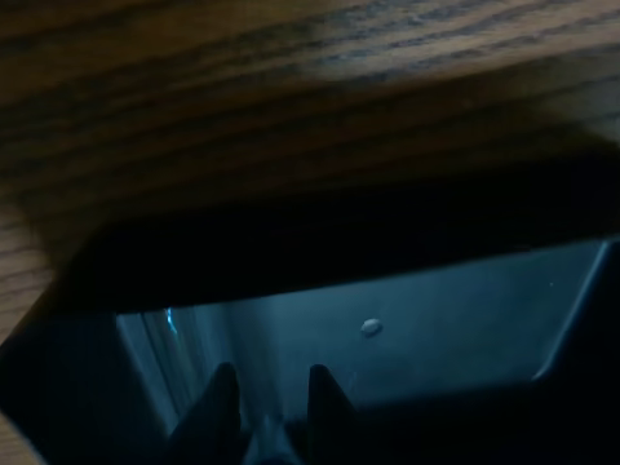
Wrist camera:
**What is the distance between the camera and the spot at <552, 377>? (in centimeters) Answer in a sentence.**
Looking through the camera, the spot at <552, 377> is about 18.2 centimeters away.

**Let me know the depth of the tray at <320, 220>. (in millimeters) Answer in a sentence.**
The distance from the camera to the tray at <320, 220> is 100 millimeters.

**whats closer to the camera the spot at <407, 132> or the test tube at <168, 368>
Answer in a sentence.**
Between the test tube at <168, 368> and the spot at <407, 132>, the nearer to the camera turns out to be the spot at <407, 132>.

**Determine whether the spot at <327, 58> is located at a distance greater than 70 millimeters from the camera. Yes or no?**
Yes.

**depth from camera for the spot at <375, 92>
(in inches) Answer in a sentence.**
The spot at <375, 92> has a depth from the camera of 4.0 inches.

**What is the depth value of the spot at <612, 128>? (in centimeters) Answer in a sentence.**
The distance from the camera to the spot at <612, 128> is 12.3 centimeters.

